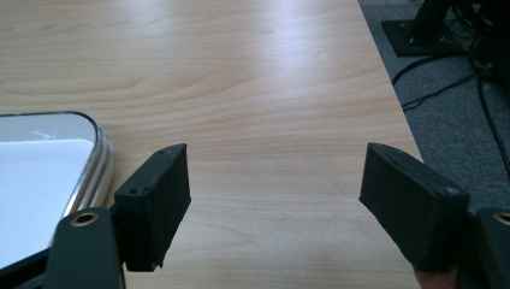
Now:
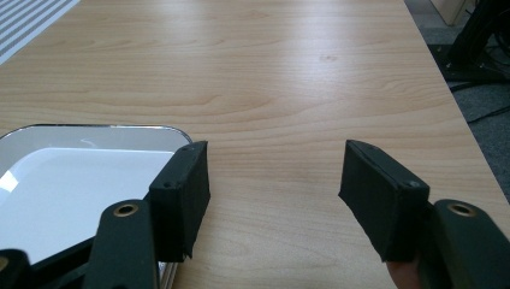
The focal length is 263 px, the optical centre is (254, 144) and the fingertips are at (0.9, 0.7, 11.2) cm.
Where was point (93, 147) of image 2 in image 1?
out of view
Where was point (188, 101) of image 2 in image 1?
[113, 86]
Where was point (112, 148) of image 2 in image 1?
[20, 141]
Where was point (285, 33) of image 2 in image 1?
[222, 8]
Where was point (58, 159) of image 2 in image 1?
out of view
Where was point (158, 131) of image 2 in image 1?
[63, 118]
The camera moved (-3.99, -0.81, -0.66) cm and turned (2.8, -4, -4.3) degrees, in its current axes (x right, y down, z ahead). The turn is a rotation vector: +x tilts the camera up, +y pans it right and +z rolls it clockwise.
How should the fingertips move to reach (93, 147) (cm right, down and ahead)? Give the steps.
In image 1: out of view, so can't triangulate
Depth by eye ≈ 19.7 cm
Right of the camera ≈ -12.2 cm
Down from the camera ≈ 0.3 cm
From the fingertips = (right, down, depth) - fingertips = (-12.2, 0.3, 19.7) - (0.9, 0.7, 11.2) = (-13.1, -0.4, 8.5) cm
Between the fingers? no
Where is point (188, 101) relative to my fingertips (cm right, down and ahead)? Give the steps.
In image 1: (113, 86)
Lens distortion: small
With the camera's turn undone = (113, 86) rotated by (-2.8, 4, 4.3) degrees = (141, 92)
Parallax in x = 141 - 188 = -47 px
Pixels from centre = 141 - 254 = -113 px
Depth = (focal length × move right - pixels from centre × move ahead) / parallax = (263 × (-3.99) - (-113) × (-0.66)) / (-47) = (-1049.37 - 74.58) / (-47) = -1123.95 / (-47) = 23.9 cm
Right of the camera = (x - centre x) × depth / focal length = (188 - 254) × 23.9 / 263 = -6.0 cm
Down from the camera = (y - centre y) × depth / focal length = (101 - 144) × 23.9 / 263 = -3.9 cm
From the fingertips = (right, down, depth) - fingertips = (-6.0, -3.9, 23.9) - (0.9, 0.7, 11.2) = (-6.9, -4.6, 12.7) cm
Between the fingers? no
